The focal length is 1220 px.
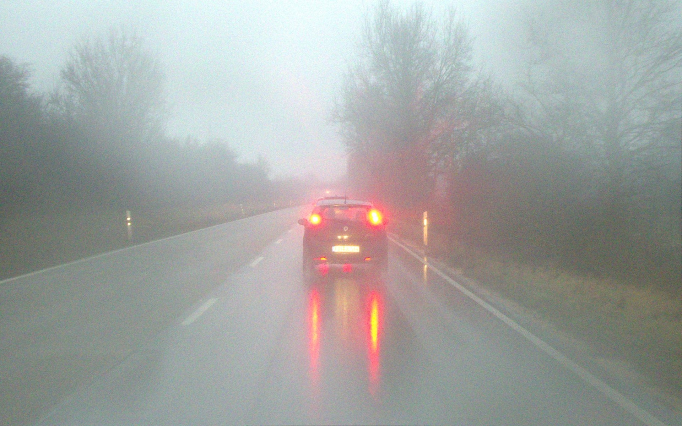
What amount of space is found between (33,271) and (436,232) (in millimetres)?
17651

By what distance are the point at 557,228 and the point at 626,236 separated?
21.3ft

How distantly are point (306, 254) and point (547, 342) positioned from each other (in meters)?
10.3

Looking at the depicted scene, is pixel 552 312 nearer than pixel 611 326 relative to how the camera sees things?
No

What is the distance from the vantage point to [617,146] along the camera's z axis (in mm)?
29118

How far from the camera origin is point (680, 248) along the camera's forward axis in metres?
25.6

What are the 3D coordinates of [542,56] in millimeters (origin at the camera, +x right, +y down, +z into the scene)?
(5490, -4078, 32771)

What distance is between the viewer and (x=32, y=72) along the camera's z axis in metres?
39.7

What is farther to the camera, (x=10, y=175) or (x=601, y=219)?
(x=10, y=175)

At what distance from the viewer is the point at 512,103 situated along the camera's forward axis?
150 feet

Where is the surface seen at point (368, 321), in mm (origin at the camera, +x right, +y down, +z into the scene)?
(545, 2084, 22632)

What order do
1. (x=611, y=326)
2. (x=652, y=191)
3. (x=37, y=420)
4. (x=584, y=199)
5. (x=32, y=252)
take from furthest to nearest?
(x=32, y=252) > (x=584, y=199) > (x=652, y=191) > (x=611, y=326) > (x=37, y=420)

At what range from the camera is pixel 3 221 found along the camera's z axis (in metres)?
34.5

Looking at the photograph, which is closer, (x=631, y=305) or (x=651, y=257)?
(x=631, y=305)

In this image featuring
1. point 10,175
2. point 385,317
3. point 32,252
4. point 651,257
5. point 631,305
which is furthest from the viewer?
point 10,175

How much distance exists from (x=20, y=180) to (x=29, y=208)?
131cm

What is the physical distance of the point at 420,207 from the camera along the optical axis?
126 ft

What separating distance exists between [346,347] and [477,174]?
25998 mm

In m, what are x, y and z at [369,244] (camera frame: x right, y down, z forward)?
(0.57, 0.66, 22.70)

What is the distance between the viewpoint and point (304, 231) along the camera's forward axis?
22.8m

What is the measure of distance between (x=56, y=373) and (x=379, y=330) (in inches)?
500

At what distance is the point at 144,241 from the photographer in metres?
38.3

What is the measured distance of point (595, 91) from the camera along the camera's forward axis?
31.9 metres
